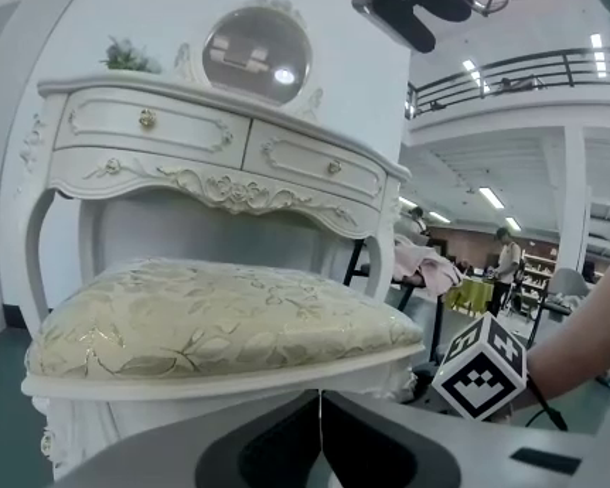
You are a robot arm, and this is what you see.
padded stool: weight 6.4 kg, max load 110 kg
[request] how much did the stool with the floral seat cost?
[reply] can't tell from the photo
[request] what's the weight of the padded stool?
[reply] 6.4 kg
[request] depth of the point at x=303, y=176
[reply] 0.50 m
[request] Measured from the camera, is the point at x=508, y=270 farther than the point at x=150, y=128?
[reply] Yes
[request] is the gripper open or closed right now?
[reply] it looks closed, with the two jaws touching.
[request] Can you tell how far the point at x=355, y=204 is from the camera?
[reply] 0.55 m
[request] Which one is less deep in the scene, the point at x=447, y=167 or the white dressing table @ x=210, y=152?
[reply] The white dressing table @ x=210, y=152
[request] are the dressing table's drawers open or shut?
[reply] both drawers are shut.
